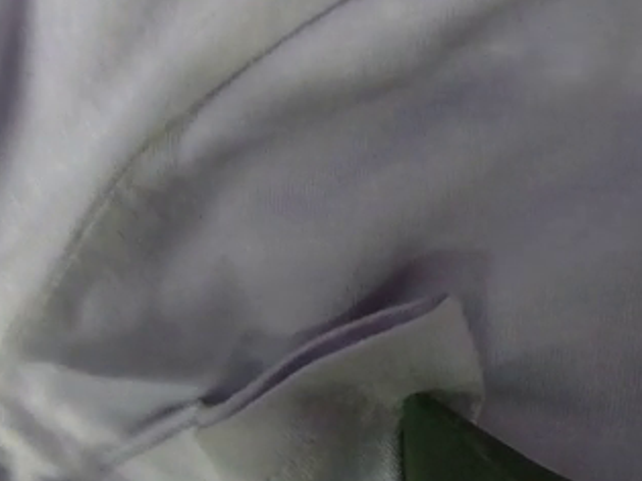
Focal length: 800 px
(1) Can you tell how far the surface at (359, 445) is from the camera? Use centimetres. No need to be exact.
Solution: Roughly 15 centimetres.
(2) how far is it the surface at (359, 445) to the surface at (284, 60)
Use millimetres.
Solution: Around 69 millimetres.
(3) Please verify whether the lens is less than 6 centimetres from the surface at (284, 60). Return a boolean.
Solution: False
